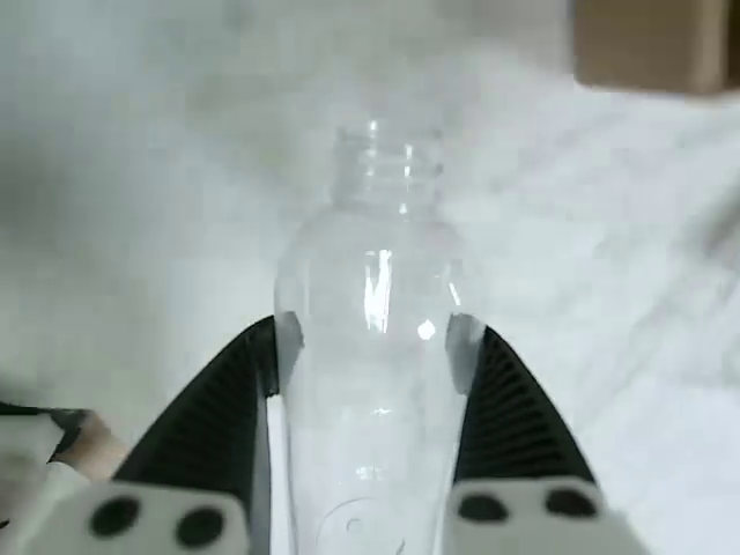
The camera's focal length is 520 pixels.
[request] Is distance camera to pixel (58, 241) smaller than 7 centimetres? Format: JSON
[reply] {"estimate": false}
[request] Let me know the depth of pixel (258, 66). Give it in cm. Format: JSON
[reply] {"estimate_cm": 14.2}
[request] What depth does the camera see pixel (722, 400) at (cm)? Format: JSON
[reply] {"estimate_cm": 20.3}
